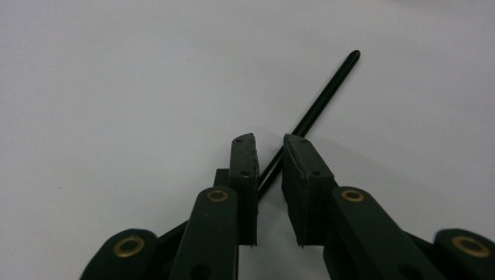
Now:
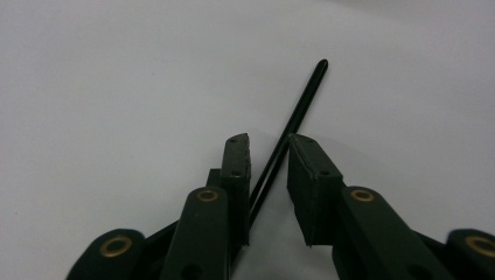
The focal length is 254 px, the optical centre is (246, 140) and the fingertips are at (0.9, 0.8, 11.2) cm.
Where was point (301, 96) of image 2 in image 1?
[322, 92]
